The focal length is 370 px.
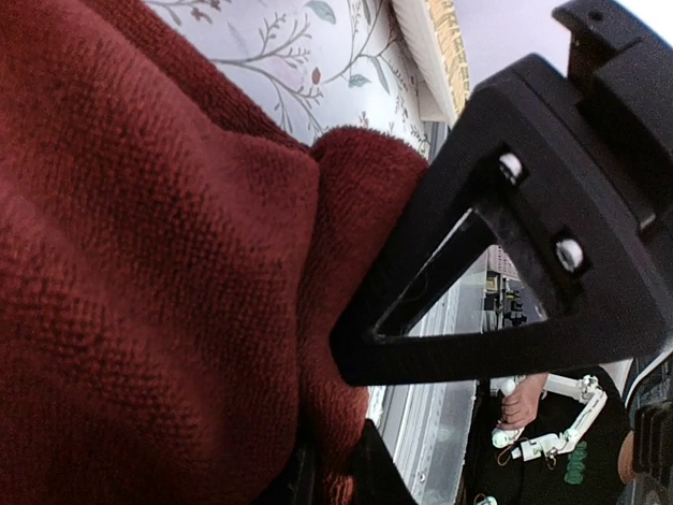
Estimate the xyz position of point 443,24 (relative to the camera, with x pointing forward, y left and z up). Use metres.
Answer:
(0.279, -0.099, 0.207)

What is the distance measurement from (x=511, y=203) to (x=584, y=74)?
1.38 inches

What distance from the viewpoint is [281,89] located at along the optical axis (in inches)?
4.22

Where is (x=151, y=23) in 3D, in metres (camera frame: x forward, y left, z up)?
(0.055, 0.036, 0.045)

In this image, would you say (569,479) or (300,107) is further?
(569,479)

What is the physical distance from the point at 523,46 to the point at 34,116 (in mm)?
685

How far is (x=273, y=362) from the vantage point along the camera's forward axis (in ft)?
0.221

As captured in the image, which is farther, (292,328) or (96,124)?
(292,328)

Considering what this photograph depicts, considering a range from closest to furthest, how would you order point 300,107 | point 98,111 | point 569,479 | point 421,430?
1. point 98,111
2. point 300,107
3. point 421,430
4. point 569,479

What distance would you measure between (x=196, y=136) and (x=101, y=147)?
1.8cm

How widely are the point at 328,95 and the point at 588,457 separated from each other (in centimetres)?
102.6

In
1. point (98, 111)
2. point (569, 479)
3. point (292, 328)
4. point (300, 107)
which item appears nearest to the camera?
point (98, 111)

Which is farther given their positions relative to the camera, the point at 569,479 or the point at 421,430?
the point at 569,479

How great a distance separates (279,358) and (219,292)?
18 millimetres

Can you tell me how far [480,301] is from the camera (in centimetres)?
65.7

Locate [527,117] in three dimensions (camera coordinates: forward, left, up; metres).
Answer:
(0.062, -0.038, 0.027)

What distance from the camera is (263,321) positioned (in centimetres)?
6.6

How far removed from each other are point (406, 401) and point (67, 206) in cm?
23.1

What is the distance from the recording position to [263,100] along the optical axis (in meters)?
0.099

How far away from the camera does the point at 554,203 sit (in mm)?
61

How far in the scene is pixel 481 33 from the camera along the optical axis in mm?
511

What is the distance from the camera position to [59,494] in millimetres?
39

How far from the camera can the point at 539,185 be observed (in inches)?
2.49
